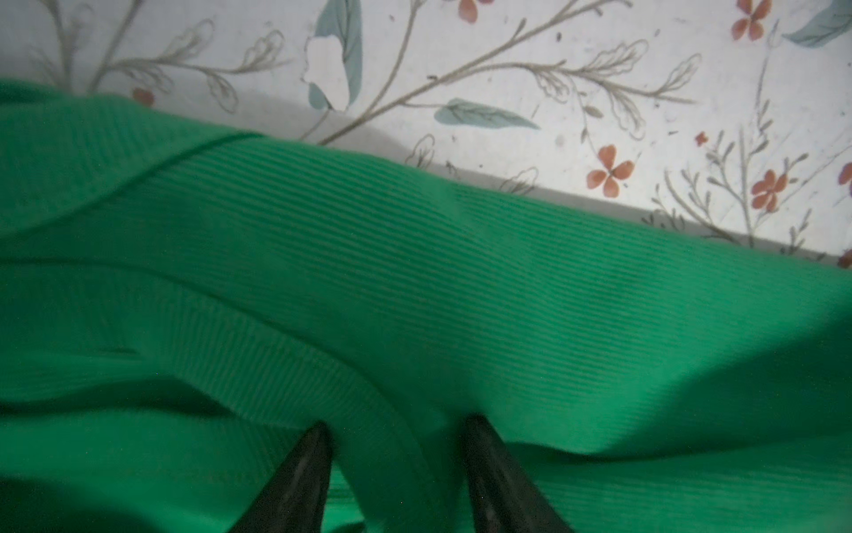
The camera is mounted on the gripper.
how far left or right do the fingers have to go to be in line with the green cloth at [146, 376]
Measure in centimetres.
The left/right gap between the gripper fingers and the green cloth at [146, 376] measures 7 centimetres to the left.
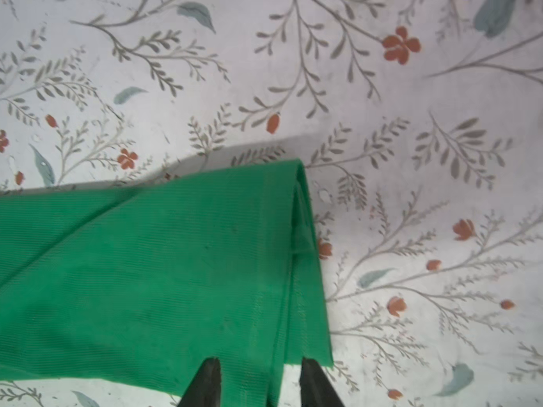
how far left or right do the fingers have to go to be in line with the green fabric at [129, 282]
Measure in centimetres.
The left/right gap between the gripper fingers and the green fabric at [129, 282] measures 8 centimetres to the left.
